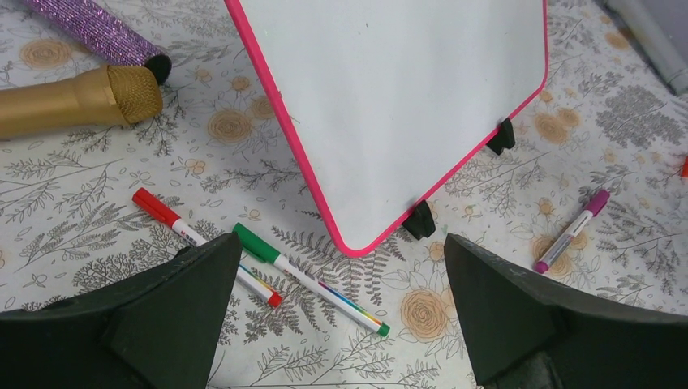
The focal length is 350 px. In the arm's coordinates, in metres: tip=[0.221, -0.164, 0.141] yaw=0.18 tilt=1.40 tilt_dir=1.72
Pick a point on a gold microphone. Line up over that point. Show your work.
Gold microphone: at (110, 96)
Spot straight below the gripper: (306, 309)
Offset right in the image ≈ -0.164 m
Offset up in the image ≈ 0.140 m
Image right, in the arm's axes = (cos(yaw), sin(yaw)) = (cos(0.18), sin(0.18)) = (0.984, 0.179)
Image up, in the arm's axes = (-sin(yaw), cos(yaw)) = (-0.179, 0.984)
Move = offset right × image right + offset up × image up = -0.164 × (0.984, 0.179) + 0.140 × (-0.179, 0.984) = (-0.186, 0.108) m
Goal = tip + move = (0.221, -0.164) + (-0.186, 0.108) = (0.035, -0.056) m
Length of the move = √((-0.186)² + 0.108²) = 0.215 m
Lined up before moving (within 0.02 m)? 0.215 ≥ 0.02, so no
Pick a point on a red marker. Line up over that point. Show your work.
Red marker: at (144, 198)
Spot straight below the gripper: (306, 309)
Offset right in the image ≈ -0.129 m
Offset up in the image ≈ 0.072 m
Image right, in the arm's axes = (cos(yaw), sin(yaw)) = (cos(0.18), sin(0.18)) = (0.984, 0.179)
Image up, in the arm's axes = (-sin(yaw), cos(yaw)) = (-0.179, 0.984)
Move = offset right × image right + offset up × image up = -0.129 × (0.984, 0.179) + 0.072 × (-0.179, 0.984) = (-0.140, 0.048) m
Goal = tip + move = (0.221, -0.164) + (-0.140, 0.048) = (0.081, -0.116) m
Length of the move = √((-0.140)² + 0.048²) = 0.148 m
Lined up before moving (within 0.02 m)? 0.148 ≥ 0.02, so no
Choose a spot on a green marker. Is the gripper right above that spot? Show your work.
Green marker: at (259, 249)
Spot straight below the gripper: (306, 309)
Offset right in the image ≈ -0.039 m
Offset up in the image ≈ 0.041 m
Image right, in the arm's axes = (cos(yaw), sin(yaw)) = (cos(0.18), sin(0.18)) = (0.984, 0.179)
Image up, in the arm's axes = (-sin(yaw), cos(yaw)) = (-0.179, 0.984)
Move = offset right × image right + offset up × image up = -0.039 × (0.984, 0.179) + 0.041 × (-0.179, 0.984) = (-0.046, 0.033) m
Goal = tip + move = (0.221, -0.164) + (-0.046, 0.033) = (0.175, -0.131) m
Length of the move = √((-0.046)² + 0.033²) = 0.057 m
Lined up (within 0.02 m)? 0.057 ≥ 0.02, so no
